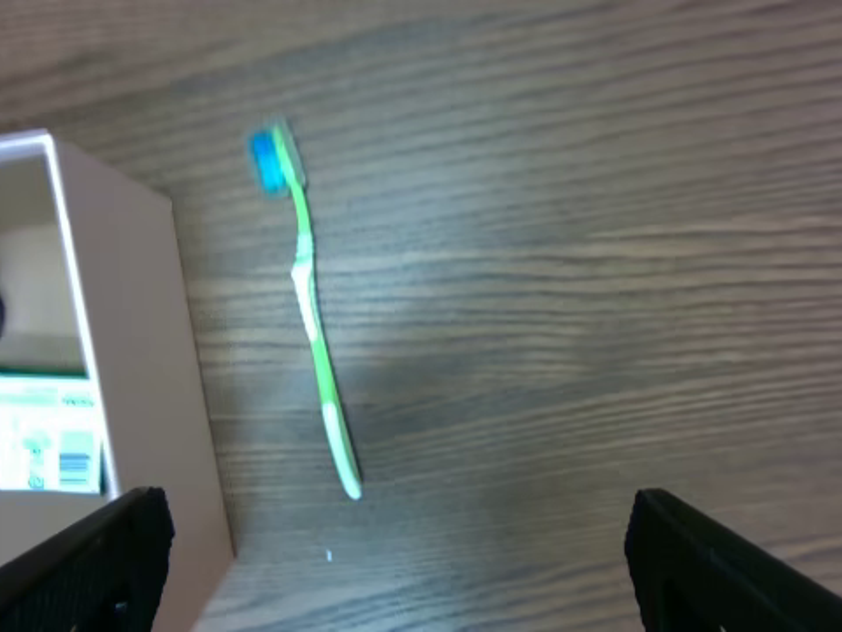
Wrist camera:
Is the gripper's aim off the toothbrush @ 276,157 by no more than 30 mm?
No.
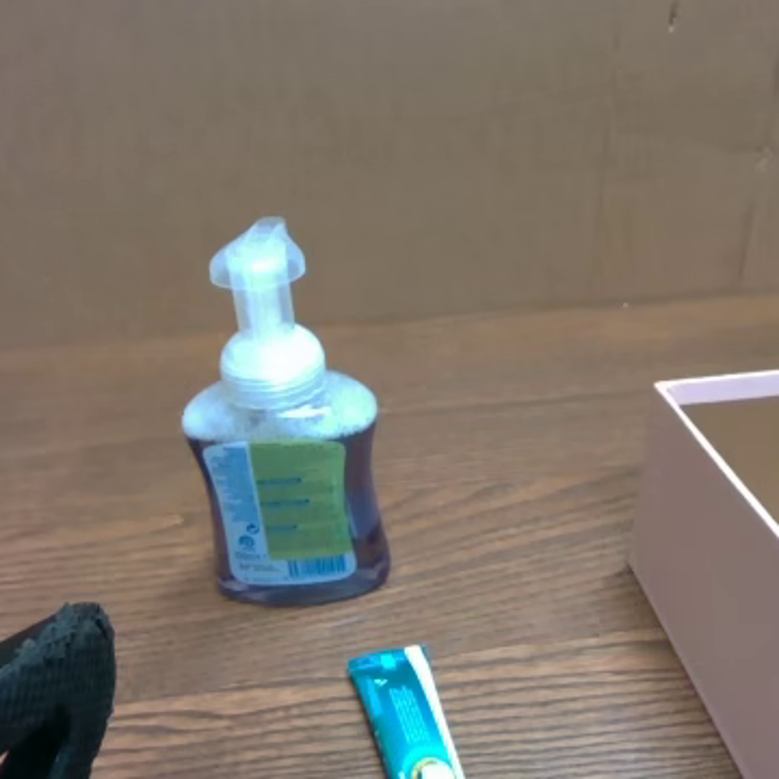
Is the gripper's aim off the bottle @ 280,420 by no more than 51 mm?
No.
